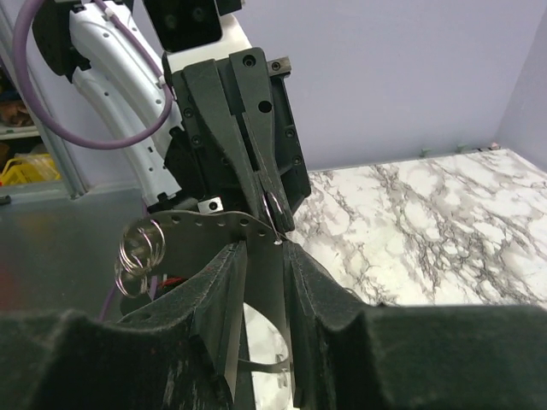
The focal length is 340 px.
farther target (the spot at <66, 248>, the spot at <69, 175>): The spot at <69, 175>.
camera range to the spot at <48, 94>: 0.636 meters.
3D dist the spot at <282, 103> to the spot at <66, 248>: 0.553 meters.
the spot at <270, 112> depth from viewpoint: 0.191 meters.
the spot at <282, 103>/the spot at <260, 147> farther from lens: The spot at <282, 103>.
